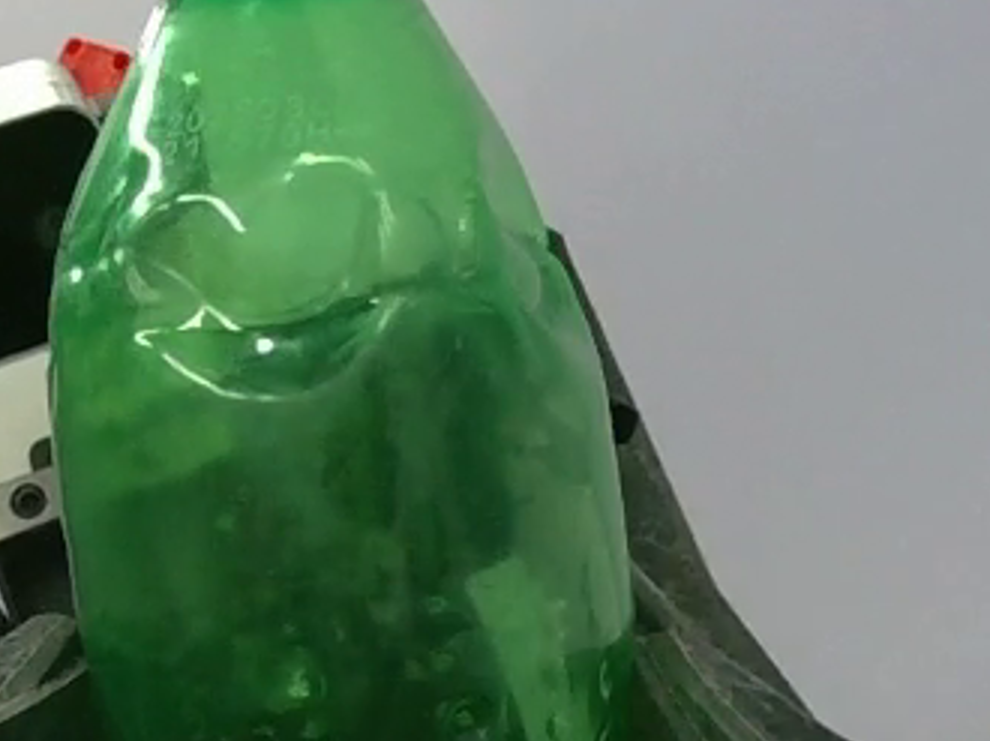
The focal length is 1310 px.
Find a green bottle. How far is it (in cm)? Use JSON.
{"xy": [328, 391], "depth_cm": 11.4}
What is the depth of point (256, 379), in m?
0.114
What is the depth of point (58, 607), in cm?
22.4
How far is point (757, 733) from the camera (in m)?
0.106
